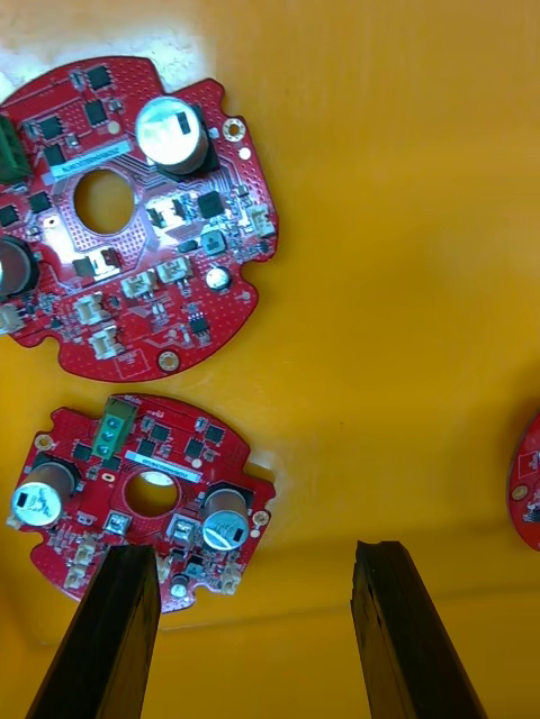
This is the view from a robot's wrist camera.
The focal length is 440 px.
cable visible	NO
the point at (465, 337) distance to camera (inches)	6.0
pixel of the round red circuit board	(145, 504)
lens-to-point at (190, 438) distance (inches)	6.3
